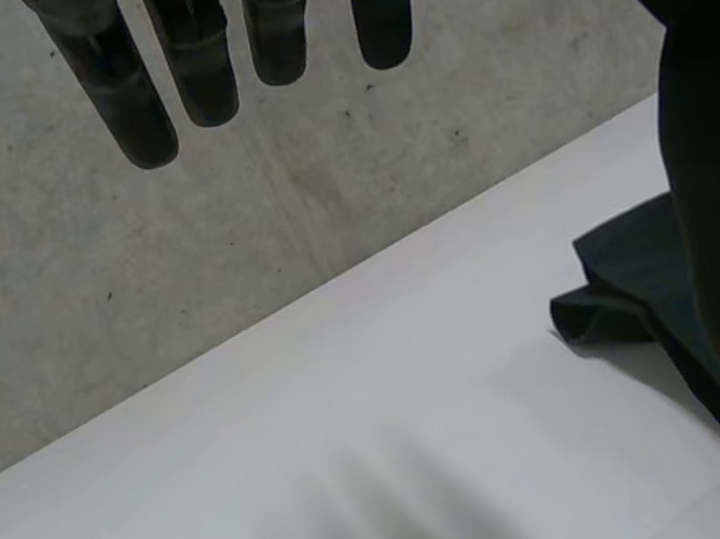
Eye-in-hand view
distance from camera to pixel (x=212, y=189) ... 68.1 centimeters.
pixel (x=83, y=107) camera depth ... 63.3 centimeters.
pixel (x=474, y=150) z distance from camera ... 77.5 centimeters.
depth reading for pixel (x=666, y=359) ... 42.1 centimeters.
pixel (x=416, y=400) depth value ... 47.6 centimeters.
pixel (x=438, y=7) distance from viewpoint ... 73.9 centimeters.
